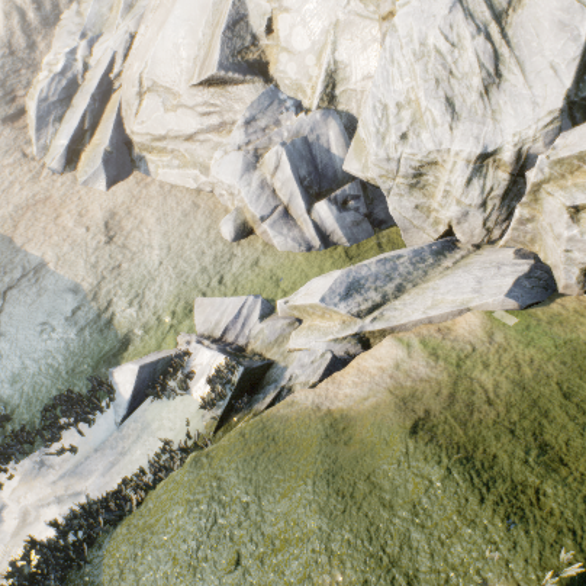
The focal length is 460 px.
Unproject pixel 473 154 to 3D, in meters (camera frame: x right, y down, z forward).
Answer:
(3.47, -2.66, 8.48)

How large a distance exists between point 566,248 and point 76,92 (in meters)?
17.8

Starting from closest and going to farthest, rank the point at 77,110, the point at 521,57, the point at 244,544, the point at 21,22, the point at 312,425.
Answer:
1. the point at 244,544
2. the point at 312,425
3. the point at 521,57
4. the point at 77,110
5. the point at 21,22

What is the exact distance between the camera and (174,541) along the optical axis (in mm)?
6527

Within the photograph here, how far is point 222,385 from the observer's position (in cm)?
850

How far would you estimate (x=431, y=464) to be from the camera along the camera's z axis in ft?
18.6

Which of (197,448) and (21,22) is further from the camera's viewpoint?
(21,22)

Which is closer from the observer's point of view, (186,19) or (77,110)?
(186,19)

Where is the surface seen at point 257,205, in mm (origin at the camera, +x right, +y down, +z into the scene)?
(-877, -2298, 11883)

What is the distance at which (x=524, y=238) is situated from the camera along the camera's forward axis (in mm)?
8520

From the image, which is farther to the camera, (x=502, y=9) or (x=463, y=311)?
(x=502, y=9)

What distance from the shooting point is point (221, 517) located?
6445 millimetres

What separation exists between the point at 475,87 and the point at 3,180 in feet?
51.2

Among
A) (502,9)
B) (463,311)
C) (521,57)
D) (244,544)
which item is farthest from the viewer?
(502,9)

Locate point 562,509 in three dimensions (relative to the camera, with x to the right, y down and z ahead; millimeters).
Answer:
(2758, 2190, 4789)

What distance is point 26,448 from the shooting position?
9579 millimetres

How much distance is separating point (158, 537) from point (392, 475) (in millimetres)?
3344

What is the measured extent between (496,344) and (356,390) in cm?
235

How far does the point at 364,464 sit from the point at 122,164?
13.2m

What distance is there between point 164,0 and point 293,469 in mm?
16089

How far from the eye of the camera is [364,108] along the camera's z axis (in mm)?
10854

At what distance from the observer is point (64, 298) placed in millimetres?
12477

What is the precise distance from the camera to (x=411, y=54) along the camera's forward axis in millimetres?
9769
